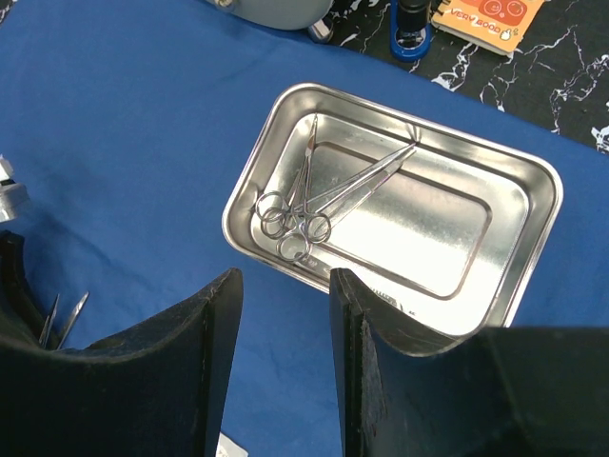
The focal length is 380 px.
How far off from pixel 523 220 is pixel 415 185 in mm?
93

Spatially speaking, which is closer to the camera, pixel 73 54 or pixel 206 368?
pixel 206 368

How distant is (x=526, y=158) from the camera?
0.28 m

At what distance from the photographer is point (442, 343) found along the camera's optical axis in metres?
0.07

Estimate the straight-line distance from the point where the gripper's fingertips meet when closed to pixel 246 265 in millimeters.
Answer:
212

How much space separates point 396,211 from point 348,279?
8.72 inches

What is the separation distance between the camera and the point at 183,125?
39.3cm

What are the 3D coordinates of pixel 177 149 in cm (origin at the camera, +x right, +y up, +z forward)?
(-13.3, 8.7, 39.0)

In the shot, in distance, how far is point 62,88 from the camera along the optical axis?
43.5cm

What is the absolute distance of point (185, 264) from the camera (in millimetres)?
369

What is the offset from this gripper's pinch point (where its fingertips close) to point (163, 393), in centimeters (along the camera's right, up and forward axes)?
(-1.7, -1.1, -8.5)

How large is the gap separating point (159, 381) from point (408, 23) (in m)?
0.34

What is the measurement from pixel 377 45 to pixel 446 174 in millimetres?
149

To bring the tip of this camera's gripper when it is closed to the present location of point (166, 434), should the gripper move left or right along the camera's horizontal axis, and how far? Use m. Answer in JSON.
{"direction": "left", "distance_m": 0.018}

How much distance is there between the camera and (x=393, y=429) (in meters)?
0.07

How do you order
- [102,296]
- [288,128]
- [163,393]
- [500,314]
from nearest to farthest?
[163,393]
[500,314]
[288,128]
[102,296]

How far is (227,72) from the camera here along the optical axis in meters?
0.39

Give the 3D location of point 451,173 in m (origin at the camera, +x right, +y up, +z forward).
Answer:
(0.129, 0.051, 0.328)

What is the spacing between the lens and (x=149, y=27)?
41.8 centimetres

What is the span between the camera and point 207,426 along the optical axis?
0.10 metres

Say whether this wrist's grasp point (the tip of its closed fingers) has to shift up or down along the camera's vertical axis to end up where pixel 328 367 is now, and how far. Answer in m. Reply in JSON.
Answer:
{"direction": "down", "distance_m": 0.101}

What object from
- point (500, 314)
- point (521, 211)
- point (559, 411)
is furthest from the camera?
point (521, 211)

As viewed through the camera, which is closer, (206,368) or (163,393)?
(163,393)

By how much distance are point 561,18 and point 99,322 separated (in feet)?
1.73

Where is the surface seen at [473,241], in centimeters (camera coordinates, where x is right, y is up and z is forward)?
(14.3, -0.8, 31.7)

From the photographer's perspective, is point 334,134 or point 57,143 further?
point 57,143

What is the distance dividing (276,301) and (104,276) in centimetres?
18.8
